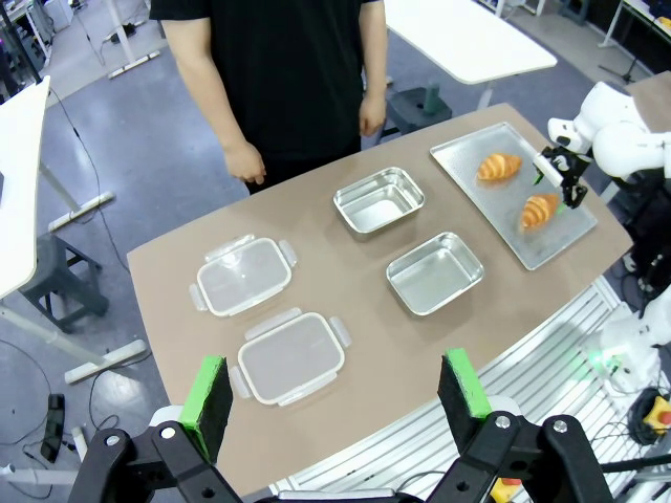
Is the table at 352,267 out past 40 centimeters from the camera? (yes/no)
Yes.
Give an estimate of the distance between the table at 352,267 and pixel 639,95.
About 185.4 centimeters.
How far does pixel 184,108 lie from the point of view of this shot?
About 238.9 centimeters.
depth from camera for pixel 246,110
About 82.7 centimeters.
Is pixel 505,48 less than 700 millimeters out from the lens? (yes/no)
No.
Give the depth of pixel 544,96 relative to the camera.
About 250.5 centimeters.
